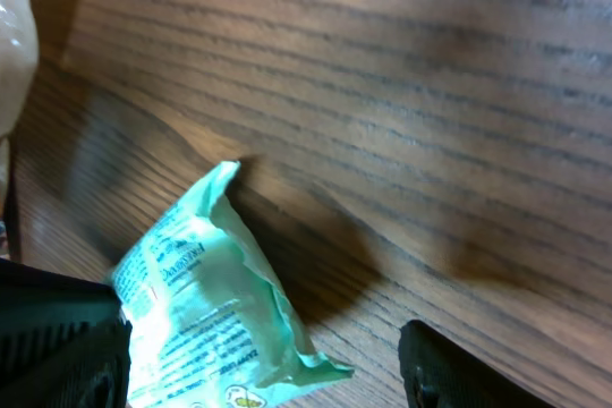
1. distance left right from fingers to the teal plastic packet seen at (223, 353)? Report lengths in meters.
0.015 m to the left.
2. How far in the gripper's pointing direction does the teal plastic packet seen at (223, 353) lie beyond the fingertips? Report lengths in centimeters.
1.1 cm.
